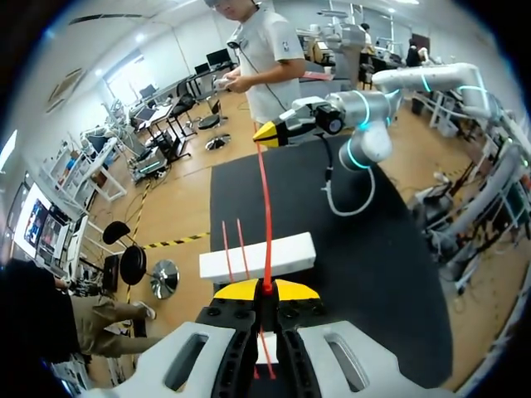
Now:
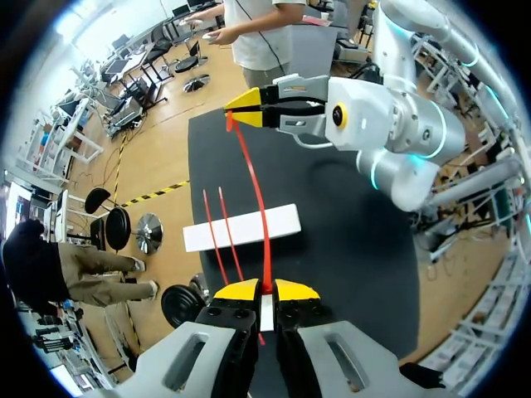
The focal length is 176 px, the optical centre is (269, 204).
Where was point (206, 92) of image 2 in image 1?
[227, 150]
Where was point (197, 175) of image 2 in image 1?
[218, 212]
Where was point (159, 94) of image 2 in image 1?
[183, 149]
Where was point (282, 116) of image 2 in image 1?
[289, 138]
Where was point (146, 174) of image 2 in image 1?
[167, 222]
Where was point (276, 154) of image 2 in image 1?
[292, 195]
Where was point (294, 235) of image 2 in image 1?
[311, 270]
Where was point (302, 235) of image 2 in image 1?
[319, 270]
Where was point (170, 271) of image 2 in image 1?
[181, 318]
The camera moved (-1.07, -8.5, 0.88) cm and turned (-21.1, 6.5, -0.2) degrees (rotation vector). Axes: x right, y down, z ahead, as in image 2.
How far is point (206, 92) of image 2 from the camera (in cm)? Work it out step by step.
Match in image 1: (227, 150)
Lens distortion: too large to triangulate
Estimated depth ≈ 166.1 cm
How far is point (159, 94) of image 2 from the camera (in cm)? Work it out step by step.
Match in image 1: (183, 149)
Lens distortion: too large to triangulate
Estimated depth ≈ 178.3 cm
